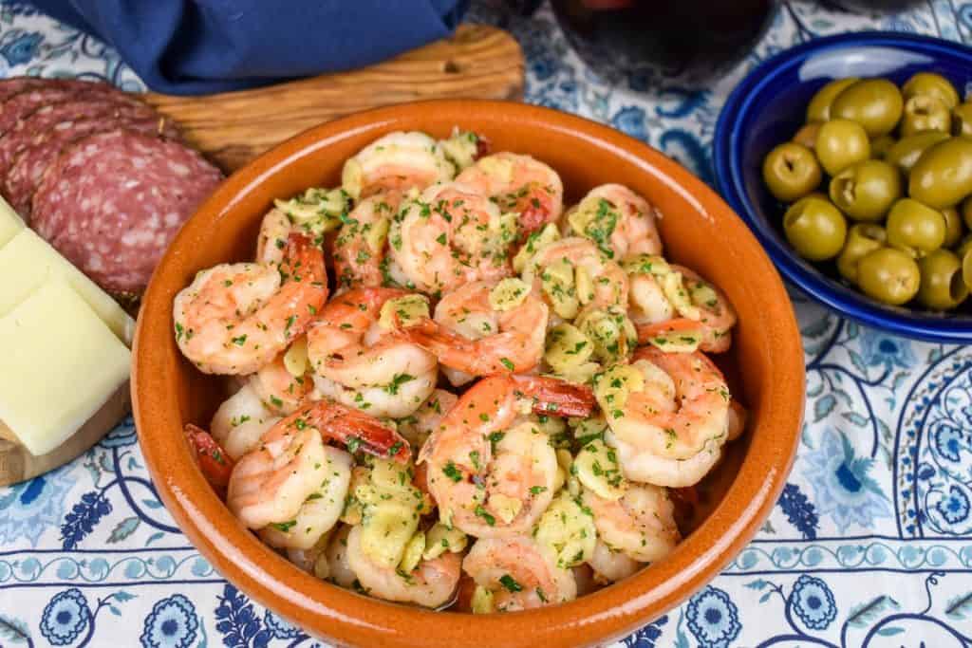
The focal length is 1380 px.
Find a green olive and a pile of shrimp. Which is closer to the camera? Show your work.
Green olive: pixel (866, 190), depth ≈ 44.9 cm
Pile of shrimp: pixel (460, 378), depth ≈ 38.9 cm
Comparison: 38.9 < 44.9
Answer: pile of shrimp
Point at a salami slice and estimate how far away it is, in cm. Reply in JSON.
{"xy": [120, 203], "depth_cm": 44.4}
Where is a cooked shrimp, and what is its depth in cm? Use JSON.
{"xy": [302, 460], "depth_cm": 36.1}
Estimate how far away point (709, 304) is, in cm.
40.9
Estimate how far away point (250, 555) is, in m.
0.351
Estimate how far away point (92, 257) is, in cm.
44.5
